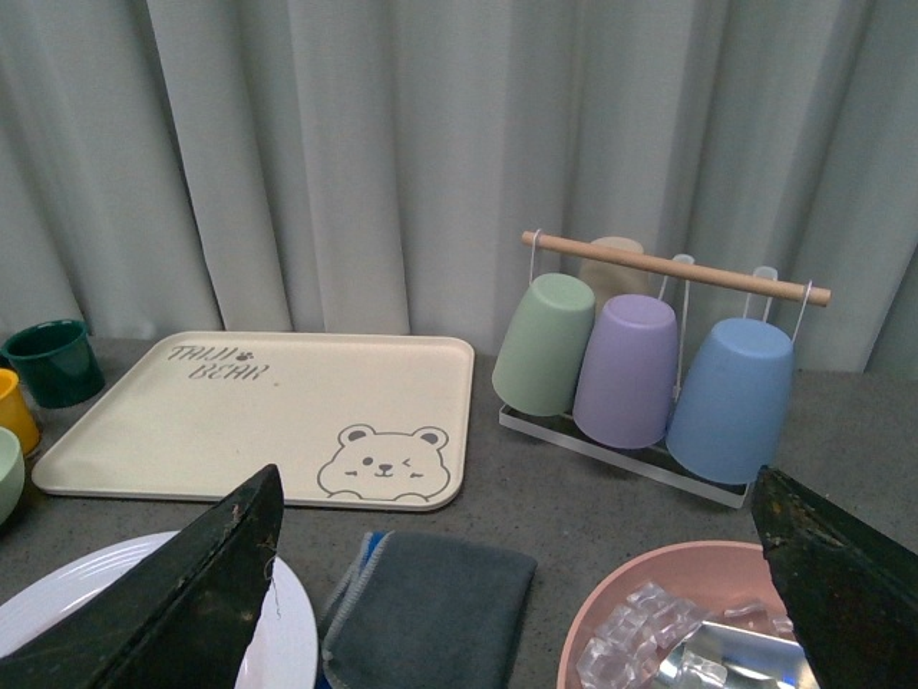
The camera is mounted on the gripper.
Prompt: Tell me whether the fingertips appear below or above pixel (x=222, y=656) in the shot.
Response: above

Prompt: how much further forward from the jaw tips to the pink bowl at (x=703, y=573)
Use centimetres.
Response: ~13.9 cm

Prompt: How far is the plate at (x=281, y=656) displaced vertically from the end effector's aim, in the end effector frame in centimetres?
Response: 25.9 cm down

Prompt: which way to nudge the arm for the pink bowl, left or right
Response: right

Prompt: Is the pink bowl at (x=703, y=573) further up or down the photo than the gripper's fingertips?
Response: down

